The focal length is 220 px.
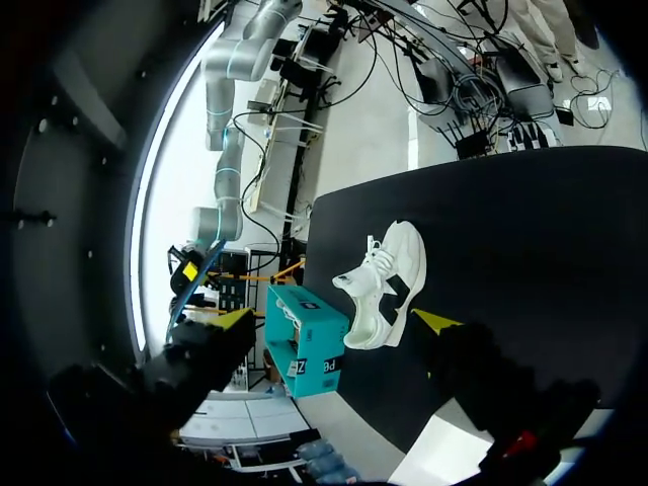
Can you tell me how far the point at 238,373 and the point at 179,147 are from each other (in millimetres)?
3695

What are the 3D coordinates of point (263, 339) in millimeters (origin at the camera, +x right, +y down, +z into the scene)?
(-1138, 1769, 3291)

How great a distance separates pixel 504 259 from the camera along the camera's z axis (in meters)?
0.257

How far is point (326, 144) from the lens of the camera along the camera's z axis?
2771 millimetres

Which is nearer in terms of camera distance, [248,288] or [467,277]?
[467,277]

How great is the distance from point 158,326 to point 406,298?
3.837m

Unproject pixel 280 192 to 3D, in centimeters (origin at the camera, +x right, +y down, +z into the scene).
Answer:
(-81.8, -76.9, 351.1)

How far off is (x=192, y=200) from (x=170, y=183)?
0.484 m

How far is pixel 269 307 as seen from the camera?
87.6cm

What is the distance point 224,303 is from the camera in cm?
260.7

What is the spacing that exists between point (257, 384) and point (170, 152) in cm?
404.8

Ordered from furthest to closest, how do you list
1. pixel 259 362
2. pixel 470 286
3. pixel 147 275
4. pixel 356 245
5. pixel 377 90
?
pixel 259 362 → pixel 147 275 → pixel 377 90 → pixel 356 245 → pixel 470 286

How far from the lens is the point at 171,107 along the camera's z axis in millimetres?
2199

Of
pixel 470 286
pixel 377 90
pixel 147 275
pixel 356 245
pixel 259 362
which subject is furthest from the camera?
pixel 259 362

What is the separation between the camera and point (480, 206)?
307 mm

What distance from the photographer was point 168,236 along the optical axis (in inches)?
99.61

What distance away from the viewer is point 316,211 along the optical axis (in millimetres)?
915

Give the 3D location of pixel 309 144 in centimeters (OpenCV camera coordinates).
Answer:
(-33.5, -158.7, 335.8)

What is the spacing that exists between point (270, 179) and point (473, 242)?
3.479 metres

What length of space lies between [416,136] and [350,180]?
0.905m

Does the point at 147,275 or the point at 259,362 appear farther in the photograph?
the point at 259,362

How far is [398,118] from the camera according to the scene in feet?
5.130

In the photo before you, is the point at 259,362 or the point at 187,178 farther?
the point at 259,362
